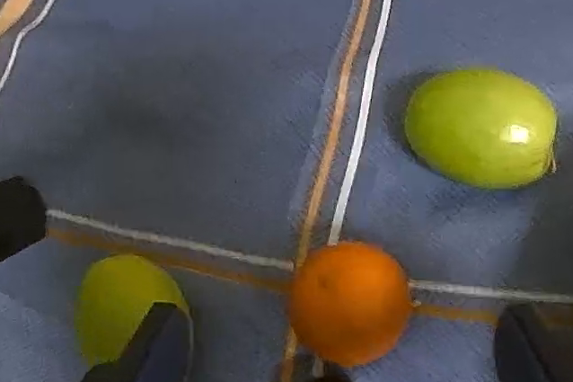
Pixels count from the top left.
the orange at 351,305 width estimate = 0.034 meters.
